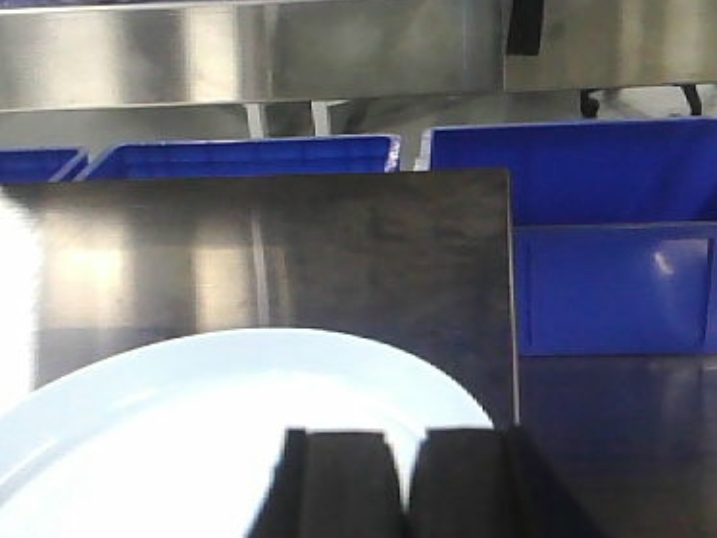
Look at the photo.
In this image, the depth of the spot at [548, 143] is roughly 46.0 inches.
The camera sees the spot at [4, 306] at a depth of 18.3 inches.
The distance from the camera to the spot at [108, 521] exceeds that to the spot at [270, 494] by 8.4 inches.
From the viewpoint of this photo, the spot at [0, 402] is 15.4 inches away.
